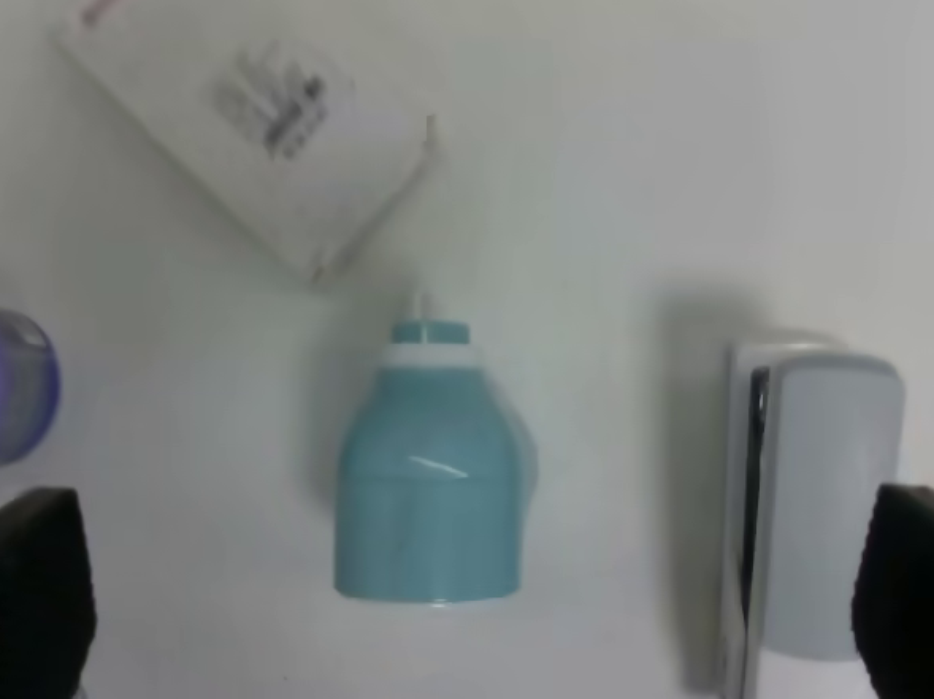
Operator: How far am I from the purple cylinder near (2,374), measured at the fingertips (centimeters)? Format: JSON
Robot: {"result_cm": 26.8}
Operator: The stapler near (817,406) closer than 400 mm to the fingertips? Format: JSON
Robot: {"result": true}
